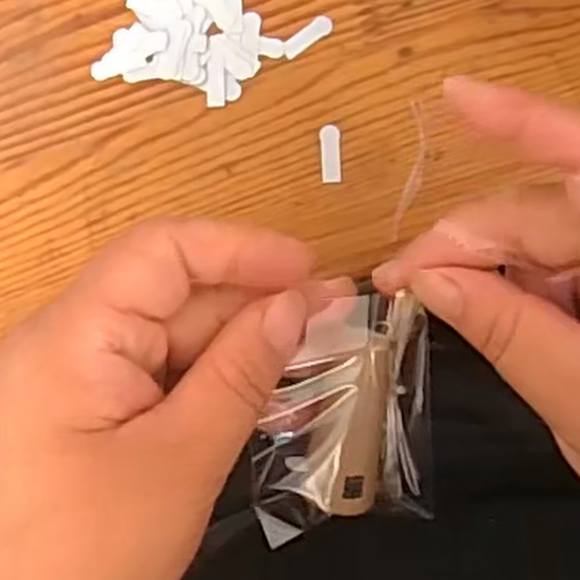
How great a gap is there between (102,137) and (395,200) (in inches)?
4.68

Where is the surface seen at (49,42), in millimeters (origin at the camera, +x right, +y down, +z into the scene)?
(-97, -100, 314)

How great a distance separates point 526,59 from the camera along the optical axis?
1.039 feet

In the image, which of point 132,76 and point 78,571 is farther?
point 132,76

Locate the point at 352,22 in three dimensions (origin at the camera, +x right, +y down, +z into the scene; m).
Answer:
(0.025, -0.107, 0.317)

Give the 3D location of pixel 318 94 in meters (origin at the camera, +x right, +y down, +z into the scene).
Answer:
(0.011, -0.078, 0.318)

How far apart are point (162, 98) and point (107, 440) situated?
16.5 centimetres

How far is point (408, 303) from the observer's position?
0.785 feet

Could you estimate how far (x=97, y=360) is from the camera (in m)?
0.194

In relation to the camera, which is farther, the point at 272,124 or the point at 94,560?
the point at 272,124

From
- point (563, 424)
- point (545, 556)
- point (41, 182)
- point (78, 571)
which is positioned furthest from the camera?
point (41, 182)

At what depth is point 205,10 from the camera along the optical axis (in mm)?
313

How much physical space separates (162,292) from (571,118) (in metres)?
0.108

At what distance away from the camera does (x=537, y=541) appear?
28.9cm

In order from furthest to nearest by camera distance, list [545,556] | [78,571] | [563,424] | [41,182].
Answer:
[41,182] > [545,556] > [563,424] > [78,571]

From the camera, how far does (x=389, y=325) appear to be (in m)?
0.237

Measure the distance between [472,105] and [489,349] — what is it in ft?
0.218

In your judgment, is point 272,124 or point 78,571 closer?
point 78,571

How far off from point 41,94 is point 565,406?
22.4 centimetres

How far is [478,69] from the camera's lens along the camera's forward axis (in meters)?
0.318

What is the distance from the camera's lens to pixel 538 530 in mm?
290

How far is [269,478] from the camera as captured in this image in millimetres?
247

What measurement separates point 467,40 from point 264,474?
0.605ft
